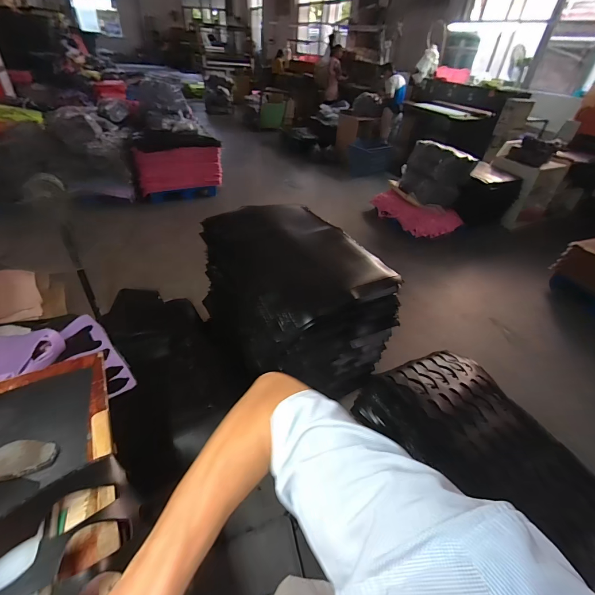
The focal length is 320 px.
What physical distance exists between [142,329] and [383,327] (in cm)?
116.3

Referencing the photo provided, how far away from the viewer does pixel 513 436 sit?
4.444 ft

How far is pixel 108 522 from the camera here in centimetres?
56.8

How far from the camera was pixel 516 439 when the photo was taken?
53.02 inches

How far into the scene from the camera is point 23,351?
4.575 ft

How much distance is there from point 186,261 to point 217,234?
69.0cm

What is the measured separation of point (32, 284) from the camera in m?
1.949

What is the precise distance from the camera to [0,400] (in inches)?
28.96

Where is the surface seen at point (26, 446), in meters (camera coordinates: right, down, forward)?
(-0.541, 0.298, 0.640)

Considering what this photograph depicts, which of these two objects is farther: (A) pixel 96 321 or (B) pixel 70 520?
(A) pixel 96 321

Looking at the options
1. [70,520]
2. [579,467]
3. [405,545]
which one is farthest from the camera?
[579,467]

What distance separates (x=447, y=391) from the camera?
5.052ft

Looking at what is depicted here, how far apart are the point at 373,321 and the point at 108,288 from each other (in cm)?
186.9

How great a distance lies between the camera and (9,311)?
1.835 metres

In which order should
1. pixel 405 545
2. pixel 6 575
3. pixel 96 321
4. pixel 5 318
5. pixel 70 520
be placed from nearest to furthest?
pixel 405 545
pixel 6 575
pixel 70 520
pixel 96 321
pixel 5 318

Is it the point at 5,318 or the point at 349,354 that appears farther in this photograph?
the point at 5,318

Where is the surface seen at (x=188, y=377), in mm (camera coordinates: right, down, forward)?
(-494, 362, 1446)

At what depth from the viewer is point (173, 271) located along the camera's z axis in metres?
2.285

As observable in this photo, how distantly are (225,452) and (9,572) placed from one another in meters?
0.475

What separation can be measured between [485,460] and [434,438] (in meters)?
0.189

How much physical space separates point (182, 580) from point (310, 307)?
1.074 meters

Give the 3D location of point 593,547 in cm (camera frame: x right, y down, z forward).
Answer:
(106.5, 89.9, 115.1)

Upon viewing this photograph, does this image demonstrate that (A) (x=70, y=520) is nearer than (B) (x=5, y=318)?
Yes
